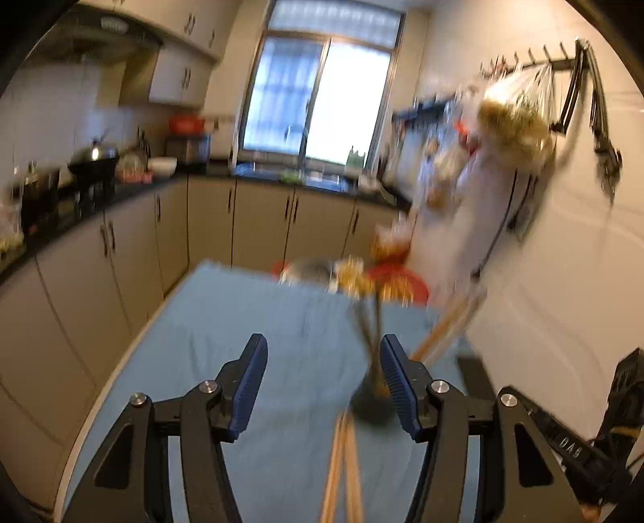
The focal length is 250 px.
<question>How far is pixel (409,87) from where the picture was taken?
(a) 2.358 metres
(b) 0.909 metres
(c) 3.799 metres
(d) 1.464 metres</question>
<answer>(d) 1.464 metres</answer>
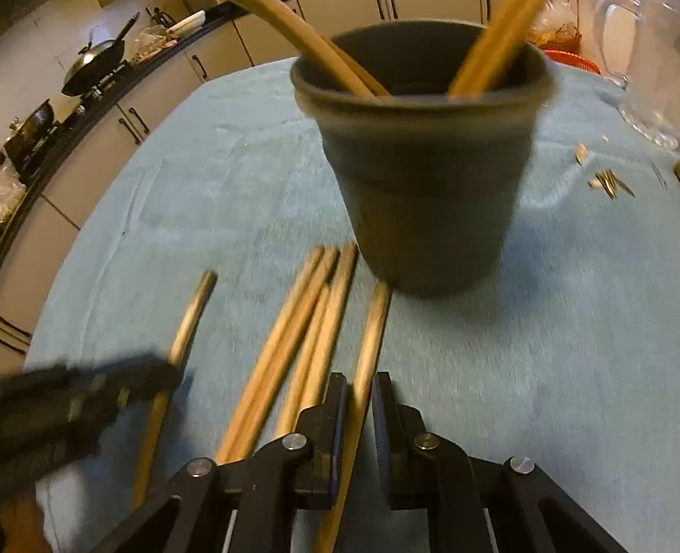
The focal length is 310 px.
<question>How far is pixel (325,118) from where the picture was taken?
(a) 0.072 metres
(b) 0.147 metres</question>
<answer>(a) 0.072 metres</answer>
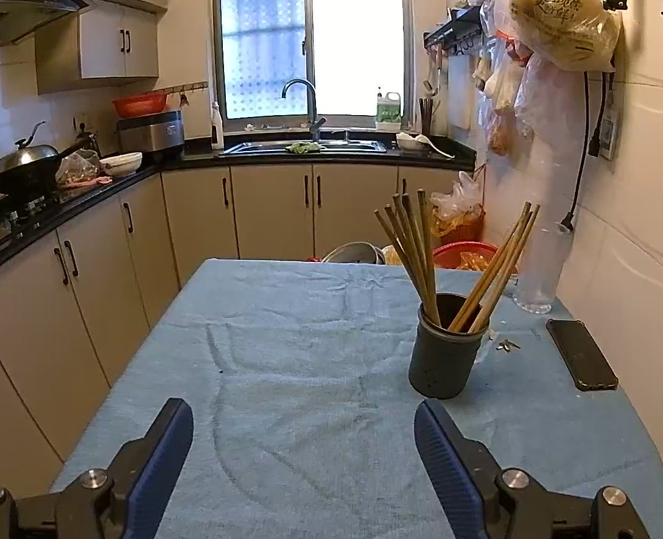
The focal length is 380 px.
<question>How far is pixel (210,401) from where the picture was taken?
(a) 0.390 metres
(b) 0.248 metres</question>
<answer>(a) 0.390 metres</answer>
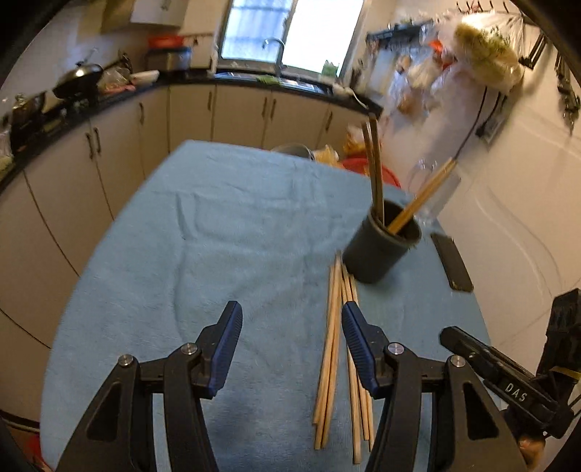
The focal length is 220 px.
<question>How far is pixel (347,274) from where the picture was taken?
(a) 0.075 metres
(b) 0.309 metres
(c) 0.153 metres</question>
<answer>(b) 0.309 metres</answer>
